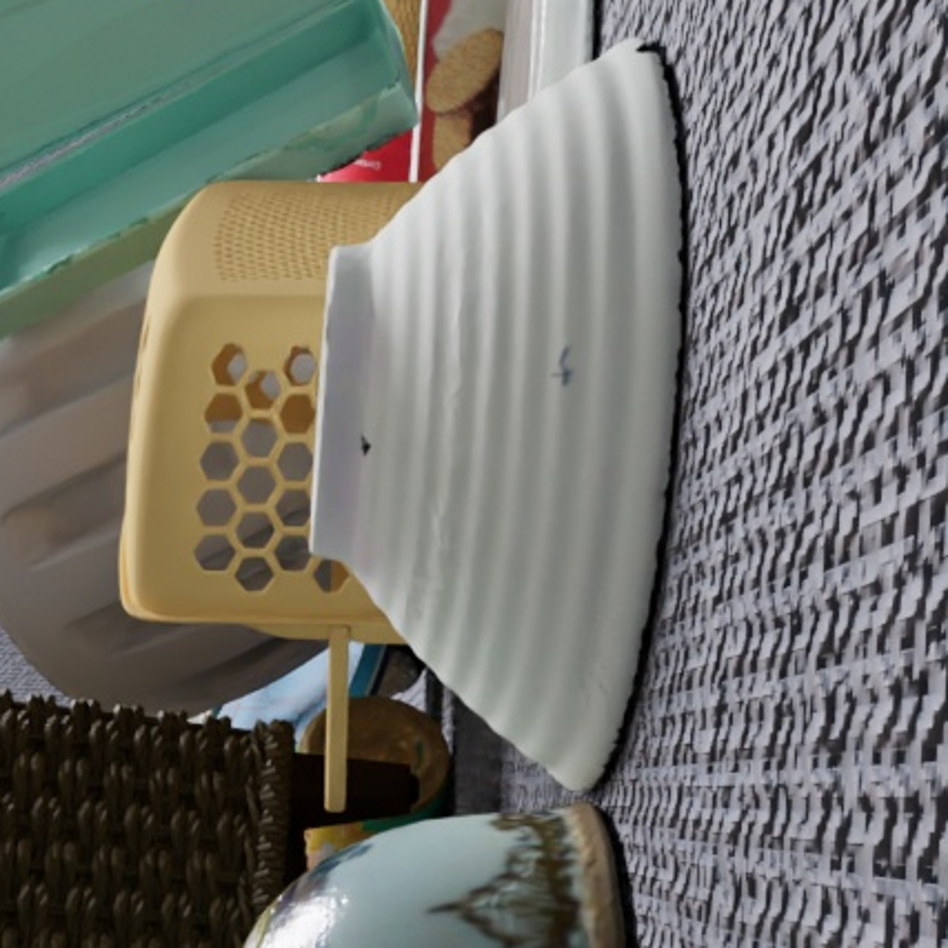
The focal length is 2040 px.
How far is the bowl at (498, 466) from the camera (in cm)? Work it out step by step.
Edge pixels: (621, 43), (569, 789)
Physical size: about 17.9 cm
Apparent size = sqrt((621 - 569)^2 + (789 - 43)^2) = 748 px
Depth = focal length * physical size / apparent size = 2040 * 17.9 / 748 = 48.8 cm
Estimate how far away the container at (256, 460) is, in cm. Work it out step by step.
Edge pixels: (351, 182), (327, 809)
Physical size: about 20.5 cm
Apparent size = sqrt((351 - 327)^2 + (809 - 182)^2) = 627 px
Depth = focal length * physical size / apparent size = 2040 * 20.5 / 627 = 66.7 cm
